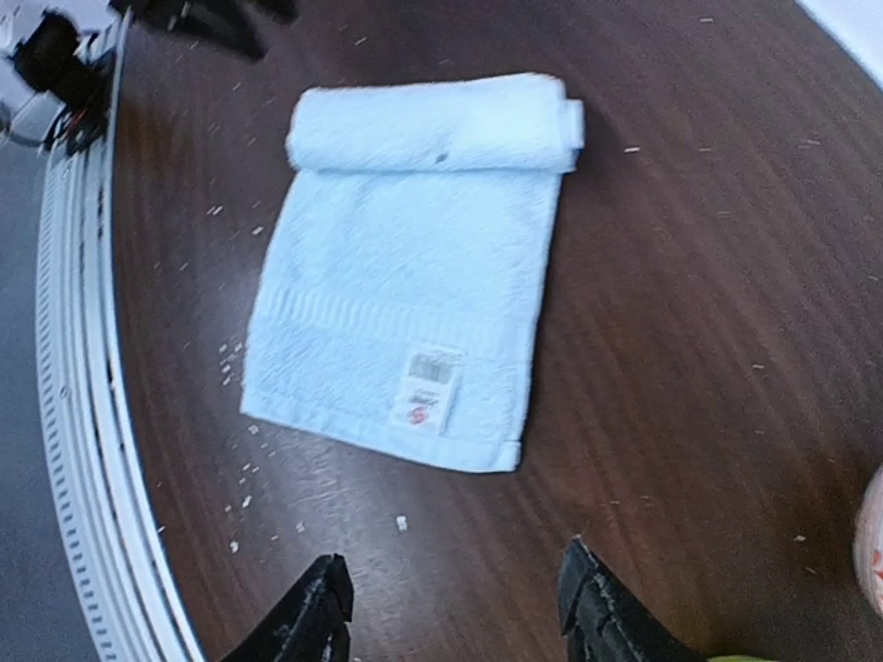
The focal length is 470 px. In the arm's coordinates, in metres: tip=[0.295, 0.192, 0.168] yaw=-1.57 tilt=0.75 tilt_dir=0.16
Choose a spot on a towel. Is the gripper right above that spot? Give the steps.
Towel: pixel (414, 276)
Going straight down, the gripper lands at: (498, 519)
Offset right in the picture ≈ -0.043 m
Offset up in the picture ≈ 0.138 m
Picture right, in the arm's axes = (cos(yaw), sin(yaw)) = (cos(-1.57), sin(-1.57)) = (0.001, -1.000)
Picture up, in the arm's axes = (-sin(yaw), cos(yaw)) = (1.000, 0.001)
Move = offset right · picture right + offset up · picture up = -0.043 · (0.001, -1.000) + 0.138 · (1.000, 0.001) = (0.138, 0.043) m
Target = tip + move = (0.295, 0.192) + (0.138, 0.043) = (0.433, 0.235) m
Distance to move = √(0.138² + 0.043²) = 0.145 m
Lined up (within 0.02 m)? 0.145 ≥ 0.02, so no
